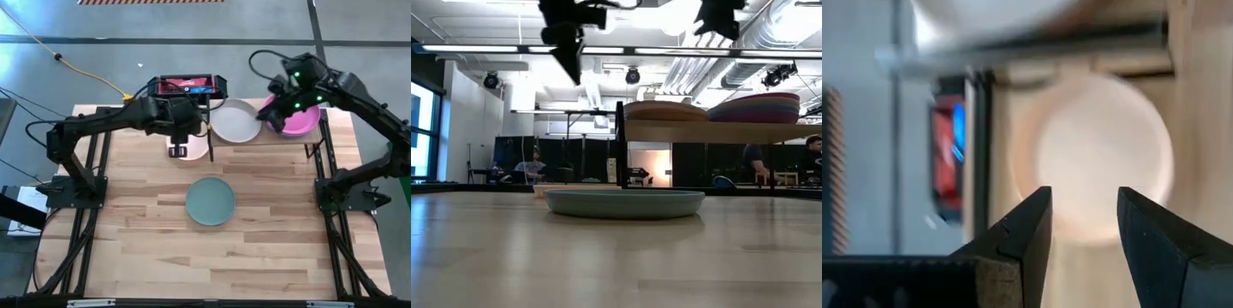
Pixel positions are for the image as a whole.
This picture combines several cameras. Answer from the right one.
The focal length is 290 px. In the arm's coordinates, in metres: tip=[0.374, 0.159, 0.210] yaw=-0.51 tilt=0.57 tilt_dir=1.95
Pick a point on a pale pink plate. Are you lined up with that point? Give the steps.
Pale pink plate: pixel (1093, 156)
Where the gripper would land: (1163, 167)
Offset right in the image ≈ -0.078 m
Offset up in the image ≈ 0.011 m
Image right, in the arm's axes = (cos(yaw), sin(yaw)) = (cos(-0.51), sin(-0.51)) = (0.873, -0.488)
Image up, in the arm's axes = (-sin(yaw), cos(yaw)) = (0.488, 0.873)
Move = offset right * image right + offset up * image up = -0.078 * (0.873, -0.488) + 0.011 * (0.488, 0.873) = (-0.063, 0.048) m
New position = tip + move = (0.374, 0.159) + (-0.063, 0.048) = (0.311, 0.207) m
Distance to move = sqrt((-0.063)^2 + 0.048^2) = 0.079 m
Lined up (within 0.02 m)? 0.079 >= 0.02, so no
